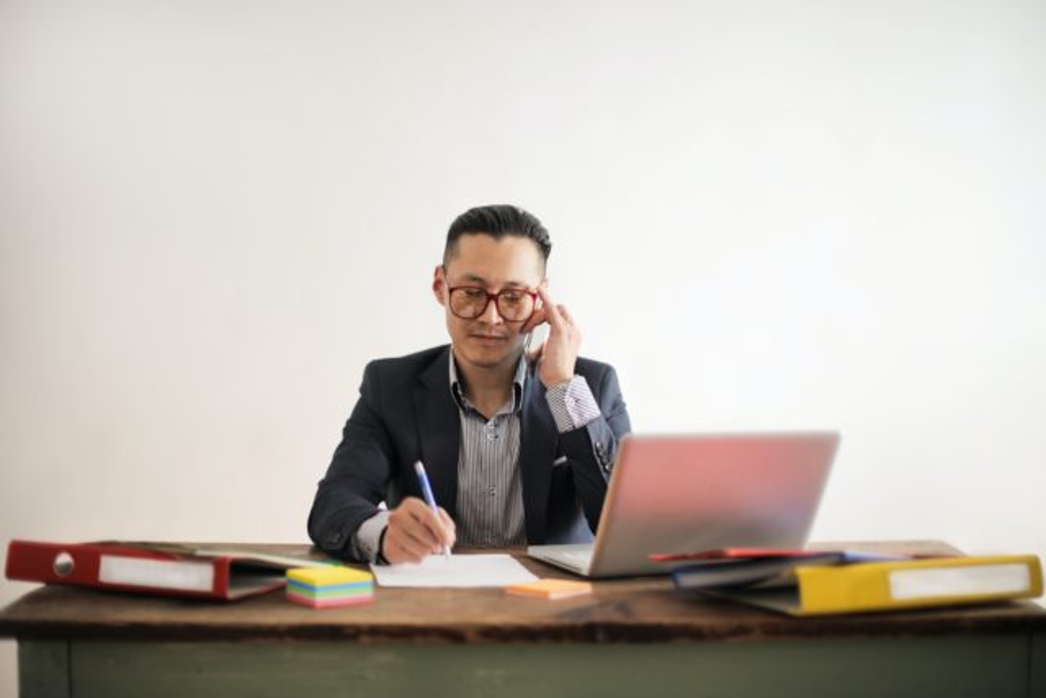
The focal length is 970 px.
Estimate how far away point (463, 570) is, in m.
1.377
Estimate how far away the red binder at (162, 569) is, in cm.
117.3
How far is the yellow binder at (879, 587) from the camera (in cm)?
113.4
